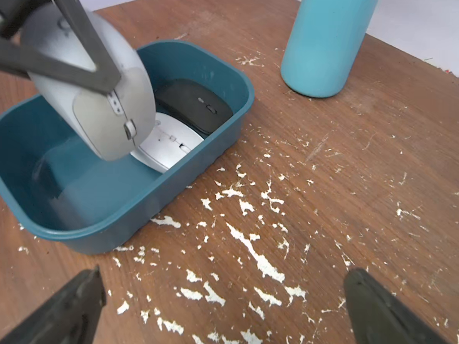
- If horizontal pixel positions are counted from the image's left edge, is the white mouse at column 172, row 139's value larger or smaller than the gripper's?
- smaller
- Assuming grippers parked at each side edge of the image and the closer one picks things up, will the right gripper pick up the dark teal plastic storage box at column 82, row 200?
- no
